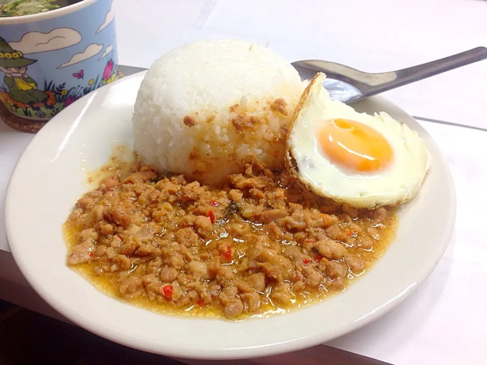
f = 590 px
Determine the physical width of the mound of white rice. A rough figure will do. Tell me briefly. About 4 in across.
how far is it the mound of white rice at (215, 108) to the fried egg at (354, 152)
A rough figure will do. Tell me briefly. Straight line: 4 in.
Tell me the actual length of the fried egg. A rough figure will do. Tell me briefly. It's about 3 in long.
